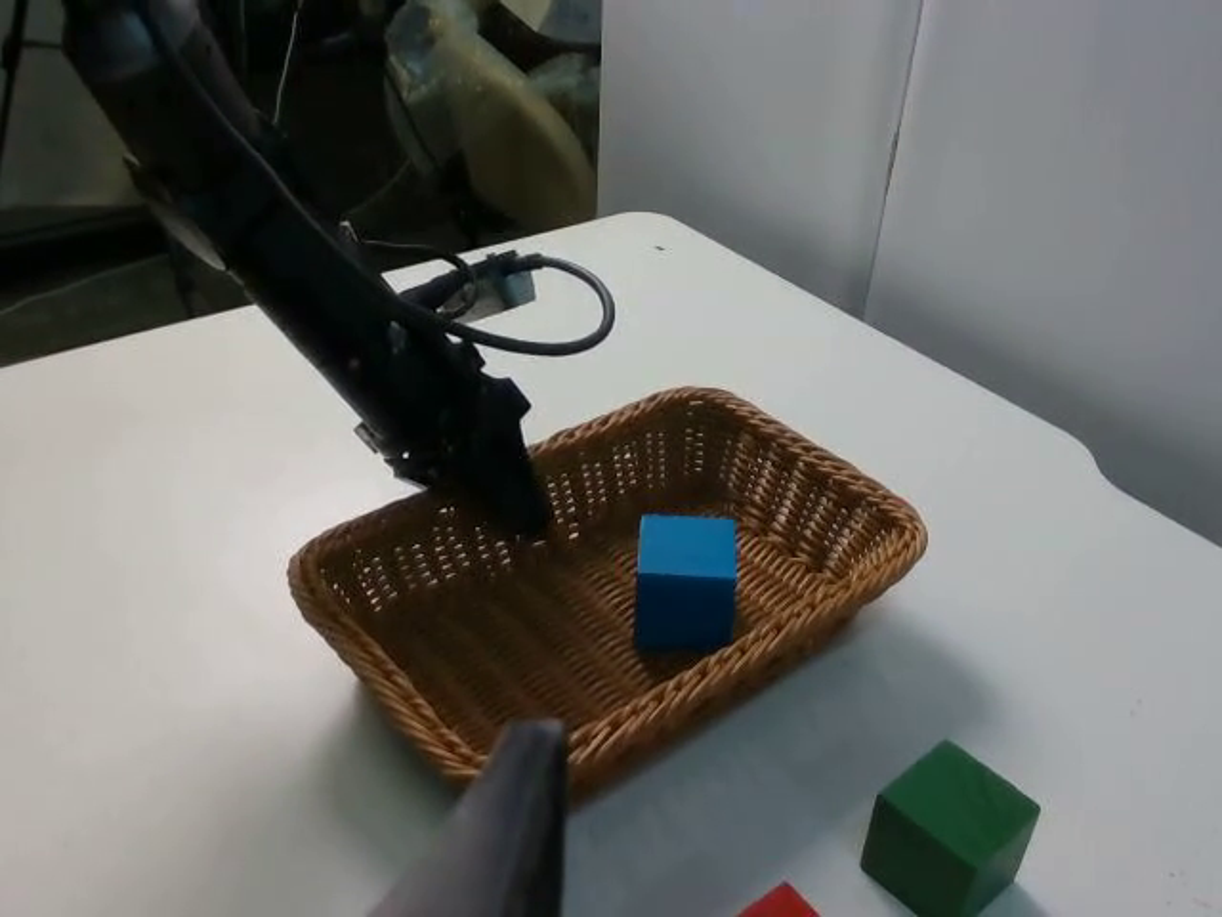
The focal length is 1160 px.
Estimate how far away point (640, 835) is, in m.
0.531
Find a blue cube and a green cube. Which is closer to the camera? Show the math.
Blue cube: at (686, 579), depth: about 58.3 cm
Green cube: at (949, 828), depth: about 47.9 cm
Compare the depths: 47.9 < 58.3
Closer to the camera: green cube
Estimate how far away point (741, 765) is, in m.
0.567
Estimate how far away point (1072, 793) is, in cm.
56.4
